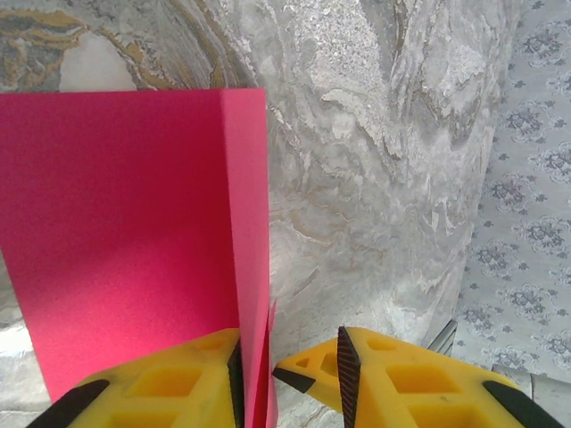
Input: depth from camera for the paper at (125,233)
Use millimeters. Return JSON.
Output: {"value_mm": 98}
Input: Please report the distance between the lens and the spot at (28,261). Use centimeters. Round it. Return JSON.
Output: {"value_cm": 9}
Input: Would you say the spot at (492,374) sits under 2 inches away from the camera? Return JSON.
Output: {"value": false}
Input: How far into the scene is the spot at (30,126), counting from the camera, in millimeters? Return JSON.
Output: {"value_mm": 84}
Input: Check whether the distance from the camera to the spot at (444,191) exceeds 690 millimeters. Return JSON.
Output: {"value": false}
